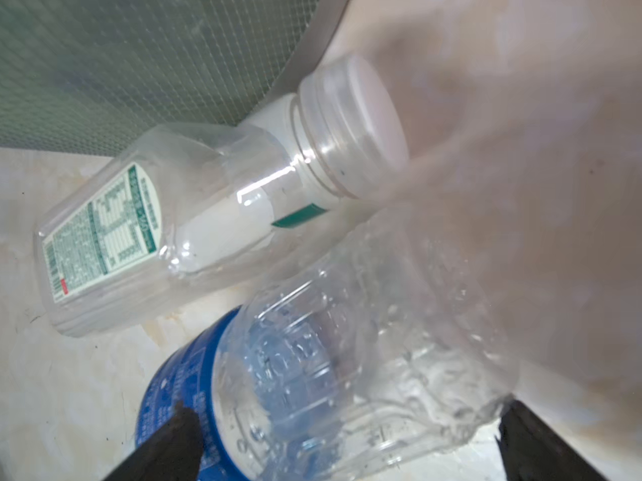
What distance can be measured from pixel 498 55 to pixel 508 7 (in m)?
0.01

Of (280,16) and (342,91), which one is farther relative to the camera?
(280,16)

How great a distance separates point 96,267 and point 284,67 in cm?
10.1

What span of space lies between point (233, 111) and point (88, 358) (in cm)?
21.3

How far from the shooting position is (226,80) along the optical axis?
12.8 cm

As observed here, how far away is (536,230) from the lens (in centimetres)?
10.7

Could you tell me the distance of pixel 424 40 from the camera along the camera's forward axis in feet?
0.40

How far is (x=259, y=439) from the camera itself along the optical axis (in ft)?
0.32

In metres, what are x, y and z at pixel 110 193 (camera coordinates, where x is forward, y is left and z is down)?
(0.127, 0.074, -0.016)

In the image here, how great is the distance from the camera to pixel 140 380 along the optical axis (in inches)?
8.90

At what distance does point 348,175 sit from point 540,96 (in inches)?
2.68

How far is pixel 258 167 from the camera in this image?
0.11 meters

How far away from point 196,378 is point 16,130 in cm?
9.2

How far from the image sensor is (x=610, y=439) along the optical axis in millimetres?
101

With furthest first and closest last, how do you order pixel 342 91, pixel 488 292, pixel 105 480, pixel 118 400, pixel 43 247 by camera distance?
pixel 118 400, pixel 43 247, pixel 488 292, pixel 342 91, pixel 105 480

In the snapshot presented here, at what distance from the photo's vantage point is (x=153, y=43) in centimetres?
10.2

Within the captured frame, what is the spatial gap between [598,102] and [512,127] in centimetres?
2.4

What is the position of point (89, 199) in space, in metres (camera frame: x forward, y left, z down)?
(0.135, 0.086, -0.015)

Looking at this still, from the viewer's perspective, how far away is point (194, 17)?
0.338 feet

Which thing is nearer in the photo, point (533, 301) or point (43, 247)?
point (533, 301)

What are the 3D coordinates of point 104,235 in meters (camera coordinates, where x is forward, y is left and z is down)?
(0.129, 0.077, -0.002)

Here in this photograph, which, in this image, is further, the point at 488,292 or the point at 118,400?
the point at 118,400

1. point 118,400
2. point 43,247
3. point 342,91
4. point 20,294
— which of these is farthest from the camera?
point 20,294
